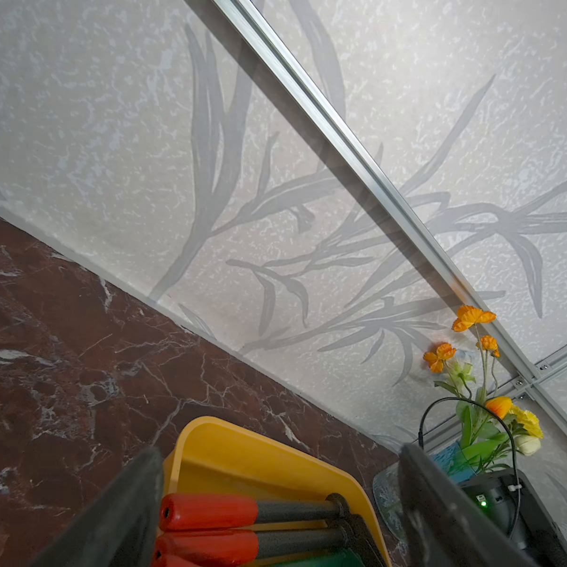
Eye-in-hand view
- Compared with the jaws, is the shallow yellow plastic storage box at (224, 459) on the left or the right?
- left
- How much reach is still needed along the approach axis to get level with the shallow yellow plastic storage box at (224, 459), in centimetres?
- ~20.5 cm
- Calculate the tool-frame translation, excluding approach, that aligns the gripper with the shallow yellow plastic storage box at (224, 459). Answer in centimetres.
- 7.2 cm to the left; 28.5 cm down
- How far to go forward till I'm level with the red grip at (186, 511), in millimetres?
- ~89 mm
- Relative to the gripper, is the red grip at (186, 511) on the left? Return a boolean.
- true
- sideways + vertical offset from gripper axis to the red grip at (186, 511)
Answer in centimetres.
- 7.6 cm to the left; 18.2 cm down
